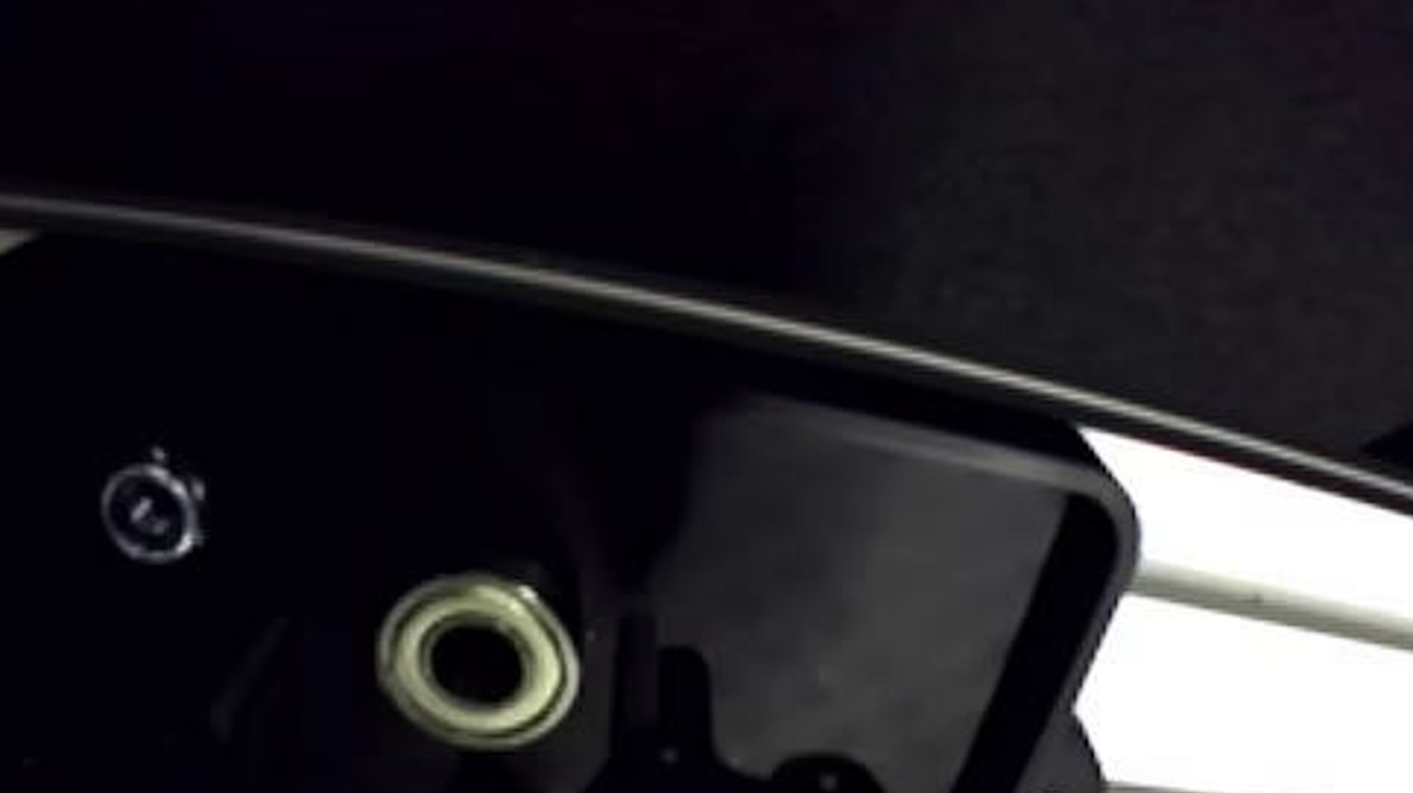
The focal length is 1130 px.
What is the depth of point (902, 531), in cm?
18.1
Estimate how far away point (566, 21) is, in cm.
101.0
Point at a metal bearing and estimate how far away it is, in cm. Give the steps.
Location: (478, 604)
Edge pixels: (378, 661), (577, 661)
Apparent size = 577 - 378 = 199 px
Real size ~ 3.4 cm
Depth = focal length * real size / apparent size = 1130 * 3.4 / 199 = 19.3 cm
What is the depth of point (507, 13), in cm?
100.7
